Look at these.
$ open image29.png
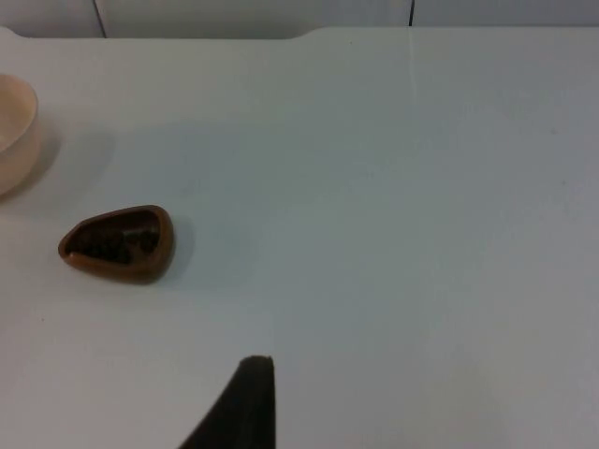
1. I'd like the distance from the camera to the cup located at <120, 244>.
Looks like 48.3 centimeters.
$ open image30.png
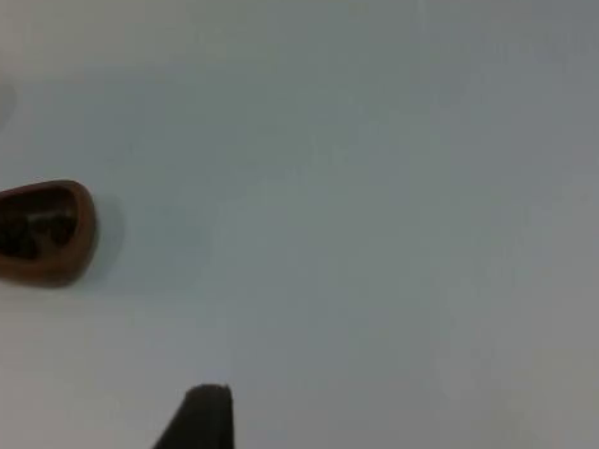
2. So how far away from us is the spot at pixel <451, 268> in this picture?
The camera is 47.9 centimeters from the spot at pixel <451, 268>.
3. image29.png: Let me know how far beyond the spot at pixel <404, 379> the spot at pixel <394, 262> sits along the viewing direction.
Something like 6.9 centimeters.
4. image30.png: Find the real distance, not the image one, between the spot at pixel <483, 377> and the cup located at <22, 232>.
It comes to 28.8 centimeters.
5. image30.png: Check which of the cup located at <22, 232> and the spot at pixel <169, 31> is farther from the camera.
It's the spot at pixel <169, 31>.
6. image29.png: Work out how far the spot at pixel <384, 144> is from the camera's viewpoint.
Close to 57.9 centimeters.
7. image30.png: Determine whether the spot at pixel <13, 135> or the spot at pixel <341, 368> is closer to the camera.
The spot at pixel <341, 368> is closer.
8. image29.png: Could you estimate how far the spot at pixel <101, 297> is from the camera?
Depth: 46.9 centimeters.
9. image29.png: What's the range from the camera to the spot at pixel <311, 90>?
That's 64.2 centimeters.
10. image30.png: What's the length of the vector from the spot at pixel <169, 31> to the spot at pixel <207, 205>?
Estimated: 19.8 centimeters.
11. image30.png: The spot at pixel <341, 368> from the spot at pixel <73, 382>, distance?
Looks like 15.0 centimeters.
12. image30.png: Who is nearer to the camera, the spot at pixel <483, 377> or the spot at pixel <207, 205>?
The spot at pixel <483, 377> is closest.
